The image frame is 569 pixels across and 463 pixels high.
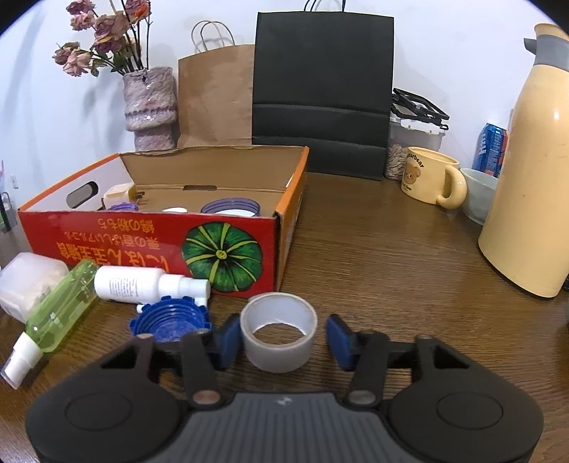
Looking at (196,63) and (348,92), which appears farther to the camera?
(196,63)

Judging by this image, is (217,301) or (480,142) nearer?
(217,301)

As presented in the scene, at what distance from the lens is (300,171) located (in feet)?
0.769

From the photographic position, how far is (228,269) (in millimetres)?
181

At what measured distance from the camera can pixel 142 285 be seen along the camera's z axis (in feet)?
0.561

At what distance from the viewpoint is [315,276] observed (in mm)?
226

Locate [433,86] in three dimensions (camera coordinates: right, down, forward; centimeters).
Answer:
(32.4, -37.6, 42.3)

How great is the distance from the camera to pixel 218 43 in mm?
458

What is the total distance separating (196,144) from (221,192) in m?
0.256

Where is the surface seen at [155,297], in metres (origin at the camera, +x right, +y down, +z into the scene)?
(-0.094, 0.029, 0.173)

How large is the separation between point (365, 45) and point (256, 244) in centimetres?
42.7

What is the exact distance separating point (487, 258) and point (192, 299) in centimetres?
31.2

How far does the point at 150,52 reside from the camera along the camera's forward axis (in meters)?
0.478

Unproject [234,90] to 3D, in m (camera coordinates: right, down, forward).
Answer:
(-0.108, -0.349, 0.466)

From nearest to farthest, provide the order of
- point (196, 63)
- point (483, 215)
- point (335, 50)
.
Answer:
point (483, 215)
point (335, 50)
point (196, 63)

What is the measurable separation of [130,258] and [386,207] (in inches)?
12.98

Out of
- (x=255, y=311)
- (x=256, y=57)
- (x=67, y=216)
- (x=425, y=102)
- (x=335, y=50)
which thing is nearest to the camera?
(x=255, y=311)

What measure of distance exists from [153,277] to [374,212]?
0.936 feet

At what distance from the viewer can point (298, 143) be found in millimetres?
462

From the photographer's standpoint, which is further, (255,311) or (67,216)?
(67,216)

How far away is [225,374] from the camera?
5.61 inches

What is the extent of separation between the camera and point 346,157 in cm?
45.5

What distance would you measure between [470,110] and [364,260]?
20.40 inches
